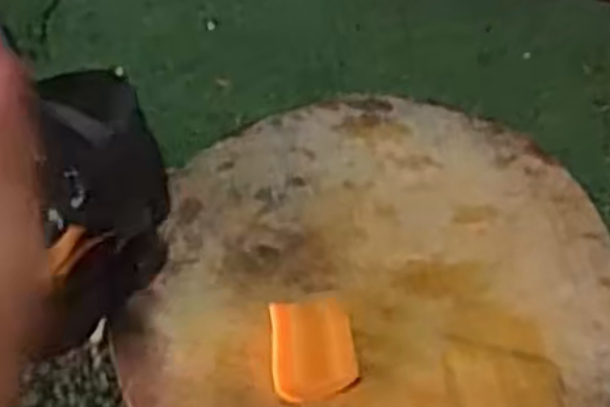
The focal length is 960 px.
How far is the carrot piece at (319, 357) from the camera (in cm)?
42.5
